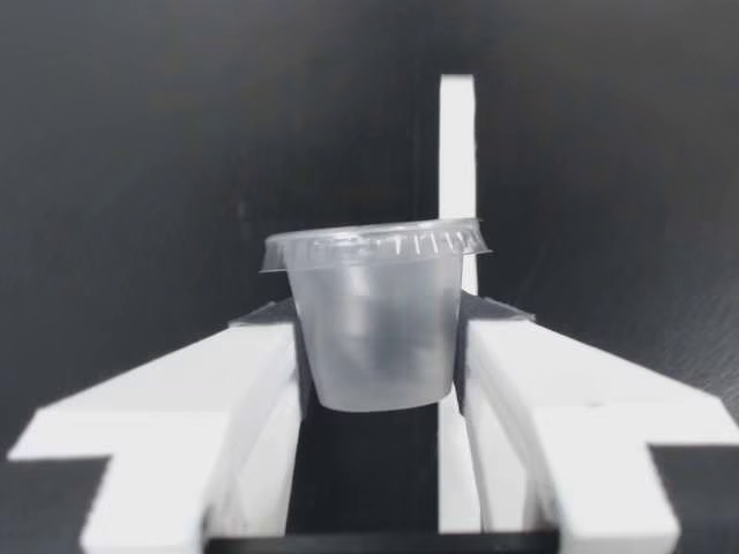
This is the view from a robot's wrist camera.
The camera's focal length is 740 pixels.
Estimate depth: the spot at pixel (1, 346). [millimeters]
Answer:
Roughly 171 mm.
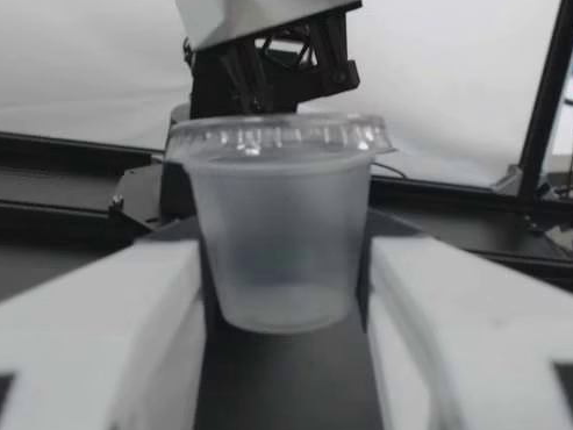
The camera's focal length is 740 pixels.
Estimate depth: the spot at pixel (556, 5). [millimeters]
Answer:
Roughly 743 mm.
